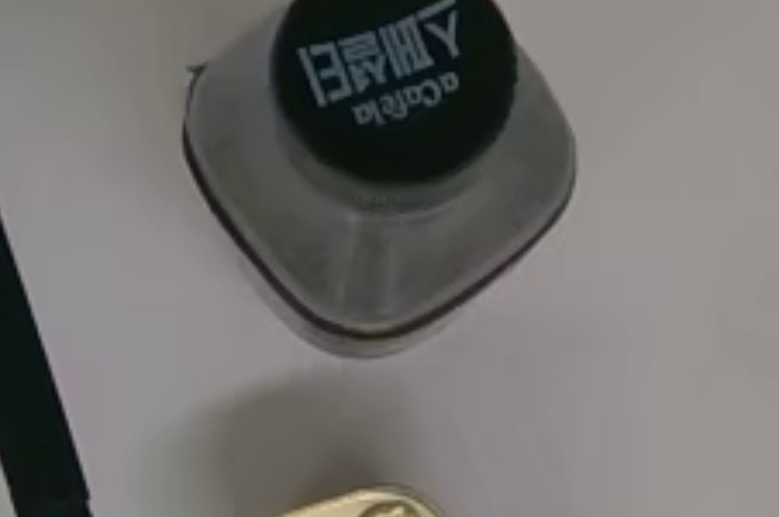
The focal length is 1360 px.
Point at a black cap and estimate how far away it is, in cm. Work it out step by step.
Location: (391, 53)
Edge pixels: (274, 68), (515, 68)
Apparent size = 515 − 274 = 241 px
Actual size ≈ 3.8 cm
Distance = focal length × actual size / apparent size = 1360 × 3.8 / 241 = 21.4 cm
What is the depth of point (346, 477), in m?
0.371
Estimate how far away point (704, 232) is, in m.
0.386
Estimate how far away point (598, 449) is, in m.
0.378
